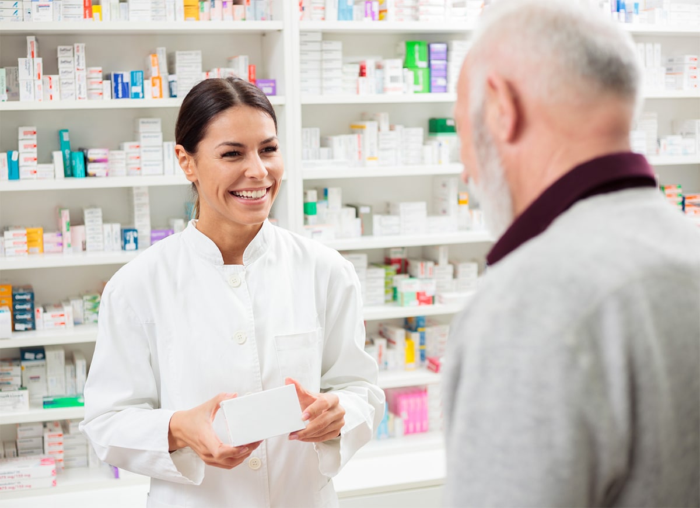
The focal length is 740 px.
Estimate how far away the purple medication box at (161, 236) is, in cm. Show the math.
Edge pixels: (150, 242), (173, 231)
Physical span ≈ 11.7 cm
Span in the image = √((173 - 150)² + (242 - 231)²) = 25 px
Depth = focal length × physical span / span in the image = 740 × 11.7 / 25 = 346.3 cm
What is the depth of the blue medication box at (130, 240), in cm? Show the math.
Edge pixels: (129, 227), (129, 251)
Physical span ≈ 10.3 cm
Span in the image = 251 - 227 = 24 px
Depth = focal length × physical span / span in the image = 740 × 10.3 / 24 = 317.6 cm
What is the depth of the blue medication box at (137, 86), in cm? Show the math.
Edge pixels: (136, 70), (137, 98)
Physical span ≈ 12.4 cm
Span in the image = √((137 - 136)² + (98 - 70)²) = 28 px
Depth = focal length × physical span / span in the image = 740 × 12.4 / 28 = 327.7 cm
